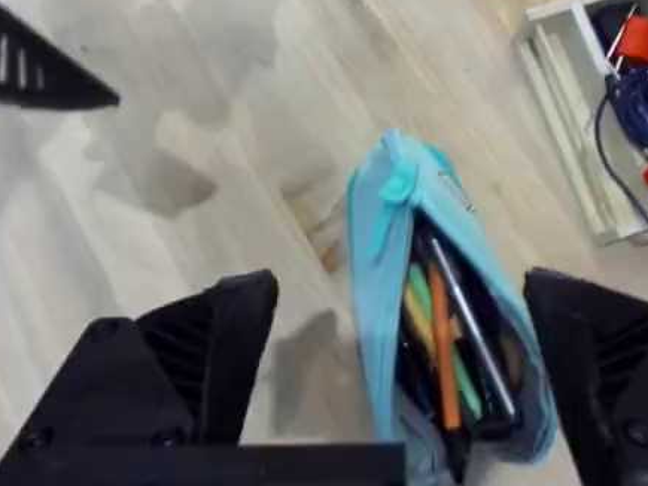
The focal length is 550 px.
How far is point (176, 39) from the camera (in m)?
0.428
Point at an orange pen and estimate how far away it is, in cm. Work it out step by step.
Location: (438, 285)
Edges: (434, 264), (453, 430)
Span in the image = sqrt((453 - 434)^2 + (430 - 264)^2) = 167 px
True span: about 10.8 cm
Depth = focal length * true span / span in the image = 550 * 10.8 / 167 = 35.6 cm
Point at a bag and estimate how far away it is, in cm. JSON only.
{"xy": [405, 188], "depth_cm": 31.0}
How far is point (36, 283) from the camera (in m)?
0.387
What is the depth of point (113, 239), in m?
0.396
